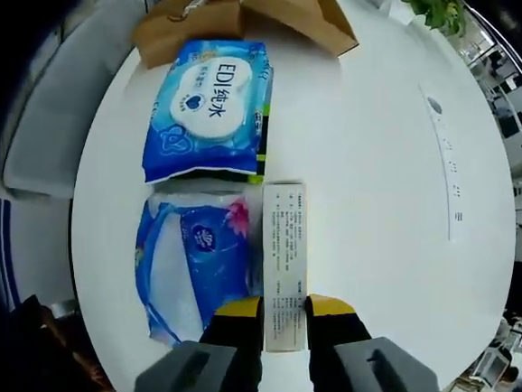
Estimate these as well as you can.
The blue wipes pack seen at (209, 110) is the goal: which vertical direction on screen gets the white carton seen at (284, 199) there? up
With fingers that open to 10 mm, is the white carton seen at (284, 199) too wide for the gripper to close around it? Answer yes or no. yes
